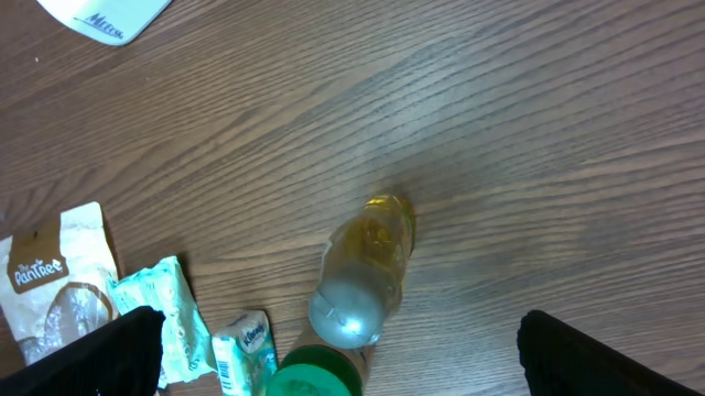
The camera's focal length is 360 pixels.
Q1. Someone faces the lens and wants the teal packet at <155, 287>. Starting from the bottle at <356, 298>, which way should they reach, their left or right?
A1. Right.

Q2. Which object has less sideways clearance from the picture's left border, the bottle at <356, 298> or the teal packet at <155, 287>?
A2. The teal packet.

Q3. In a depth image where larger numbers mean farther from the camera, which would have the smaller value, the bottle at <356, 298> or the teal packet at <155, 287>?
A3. The bottle.

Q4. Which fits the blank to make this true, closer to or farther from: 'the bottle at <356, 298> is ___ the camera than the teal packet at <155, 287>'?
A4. Closer to.

